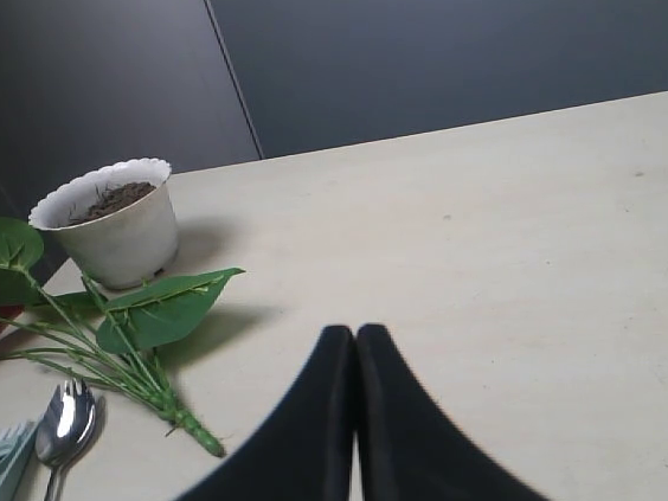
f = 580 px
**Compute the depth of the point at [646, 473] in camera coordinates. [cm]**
29.7cm

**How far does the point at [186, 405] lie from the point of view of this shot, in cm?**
41.7cm

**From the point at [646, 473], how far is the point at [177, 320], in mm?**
317mm

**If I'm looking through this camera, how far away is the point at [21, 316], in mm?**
577mm

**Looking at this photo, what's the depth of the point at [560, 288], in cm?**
42.3cm

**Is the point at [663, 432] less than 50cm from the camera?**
Yes

